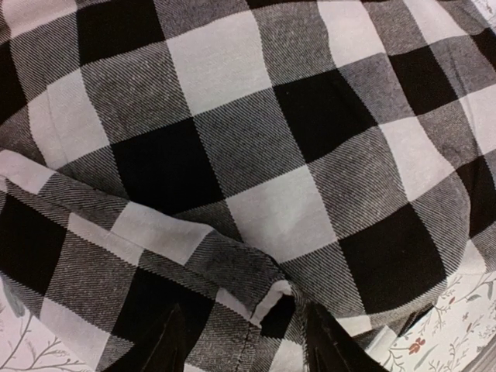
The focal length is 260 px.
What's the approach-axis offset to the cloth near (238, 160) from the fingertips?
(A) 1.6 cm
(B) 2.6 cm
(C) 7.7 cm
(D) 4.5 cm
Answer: D
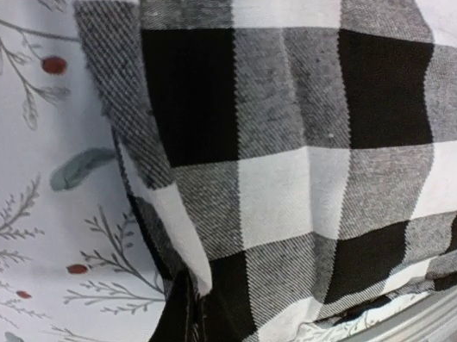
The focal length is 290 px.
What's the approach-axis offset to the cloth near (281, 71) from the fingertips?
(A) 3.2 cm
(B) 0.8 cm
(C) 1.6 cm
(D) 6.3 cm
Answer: A
